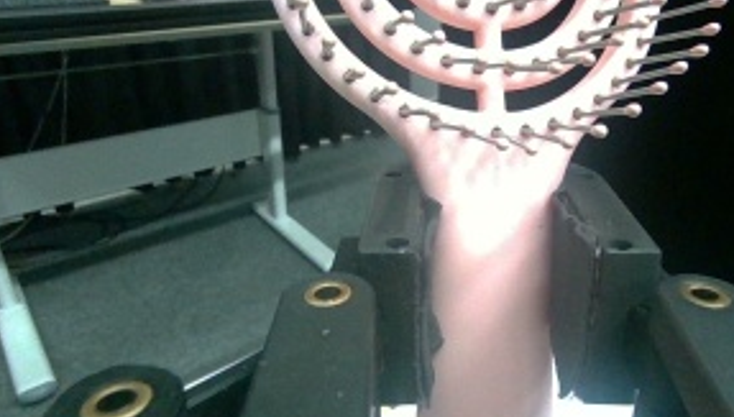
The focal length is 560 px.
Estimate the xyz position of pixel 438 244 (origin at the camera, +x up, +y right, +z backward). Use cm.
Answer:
(-0.6, 1.2, -9.4)

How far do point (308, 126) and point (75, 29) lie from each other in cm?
152.0

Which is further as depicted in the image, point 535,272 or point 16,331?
point 16,331

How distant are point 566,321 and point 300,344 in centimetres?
4.3

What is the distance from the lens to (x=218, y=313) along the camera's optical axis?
155.0 centimetres

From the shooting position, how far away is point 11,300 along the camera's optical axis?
1.51 meters

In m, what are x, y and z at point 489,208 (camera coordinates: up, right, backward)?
(0.000, 0.020, -0.090)

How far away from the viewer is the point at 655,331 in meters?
0.07

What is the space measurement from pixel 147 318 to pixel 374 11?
1599mm

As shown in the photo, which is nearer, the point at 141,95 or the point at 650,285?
the point at 650,285

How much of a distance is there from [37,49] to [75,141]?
35.33 inches

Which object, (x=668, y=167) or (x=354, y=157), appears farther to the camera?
(x=354, y=157)

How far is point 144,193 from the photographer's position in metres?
2.17

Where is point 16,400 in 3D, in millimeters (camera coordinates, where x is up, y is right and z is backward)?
(-416, -754, -1313)

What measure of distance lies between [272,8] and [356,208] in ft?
3.53

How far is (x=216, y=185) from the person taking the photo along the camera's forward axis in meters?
2.23

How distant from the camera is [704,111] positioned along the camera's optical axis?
37.15 inches

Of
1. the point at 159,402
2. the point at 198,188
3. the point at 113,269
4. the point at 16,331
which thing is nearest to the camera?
the point at 159,402

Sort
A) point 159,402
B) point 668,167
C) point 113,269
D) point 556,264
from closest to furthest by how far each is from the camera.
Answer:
1. point 159,402
2. point 556,264
3. point 668,167
4. point 113,269

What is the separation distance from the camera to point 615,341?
76 mm

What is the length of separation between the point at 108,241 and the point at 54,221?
24.8 cm

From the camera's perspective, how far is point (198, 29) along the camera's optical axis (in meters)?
0.99

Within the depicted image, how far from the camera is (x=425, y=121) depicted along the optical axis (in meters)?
0.09
